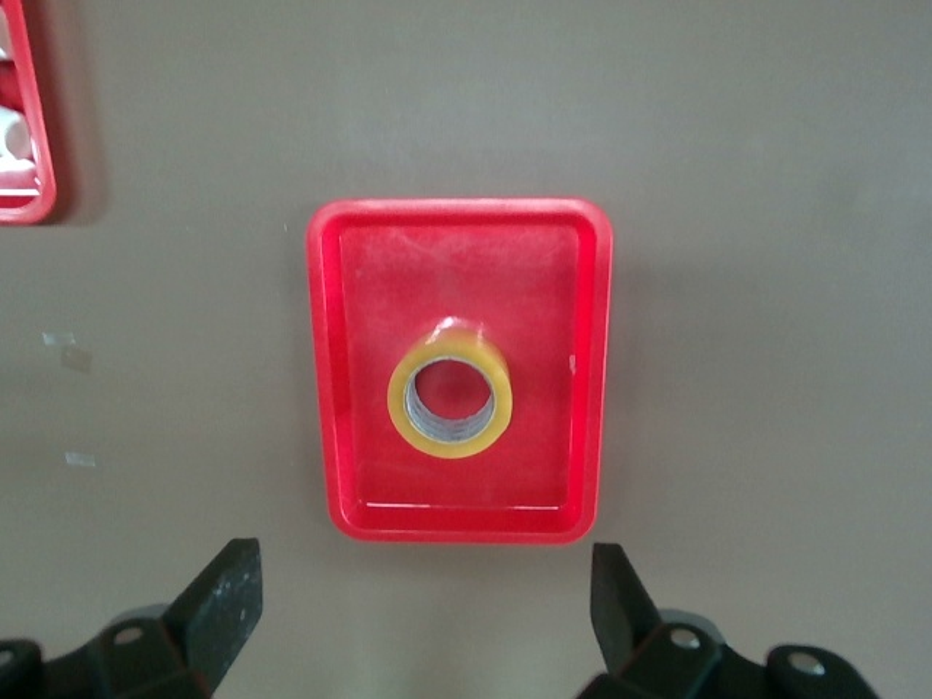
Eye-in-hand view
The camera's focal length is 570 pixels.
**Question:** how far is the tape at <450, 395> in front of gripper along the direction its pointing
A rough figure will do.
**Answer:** About 15 in.

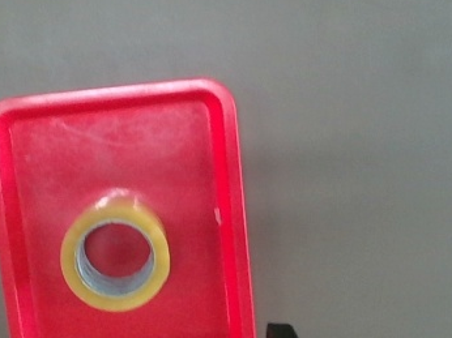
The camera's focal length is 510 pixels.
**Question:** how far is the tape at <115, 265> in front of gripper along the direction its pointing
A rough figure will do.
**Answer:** About 16 in.

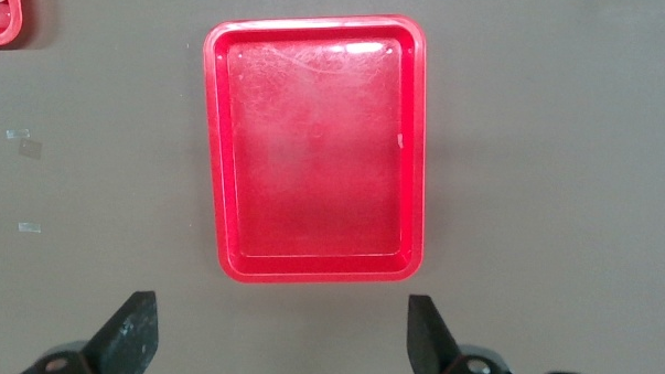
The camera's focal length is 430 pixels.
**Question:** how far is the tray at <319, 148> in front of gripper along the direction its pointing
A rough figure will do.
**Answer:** About 16 in.

